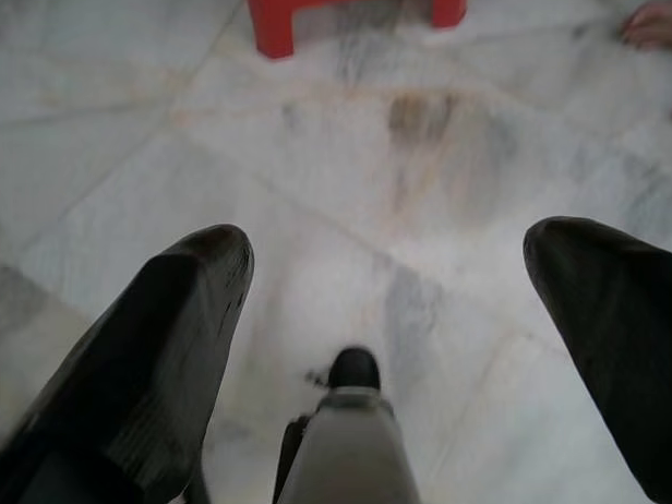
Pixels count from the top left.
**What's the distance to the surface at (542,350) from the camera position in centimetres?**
about 62.9 cm

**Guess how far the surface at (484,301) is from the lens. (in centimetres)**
about 64.4 cm

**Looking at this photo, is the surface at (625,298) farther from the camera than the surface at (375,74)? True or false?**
false

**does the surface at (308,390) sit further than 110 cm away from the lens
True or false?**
false

